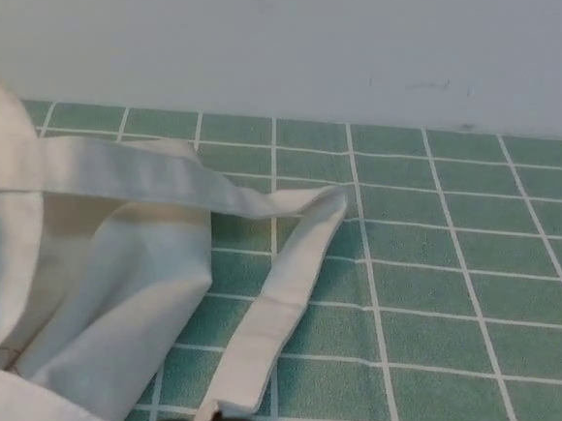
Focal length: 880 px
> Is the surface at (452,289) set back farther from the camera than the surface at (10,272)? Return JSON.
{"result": true}
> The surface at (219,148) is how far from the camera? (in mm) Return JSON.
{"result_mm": 530}
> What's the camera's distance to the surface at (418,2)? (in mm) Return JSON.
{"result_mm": 541}
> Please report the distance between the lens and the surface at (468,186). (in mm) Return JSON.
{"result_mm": 529}
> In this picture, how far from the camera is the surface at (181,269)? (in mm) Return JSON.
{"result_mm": 391}
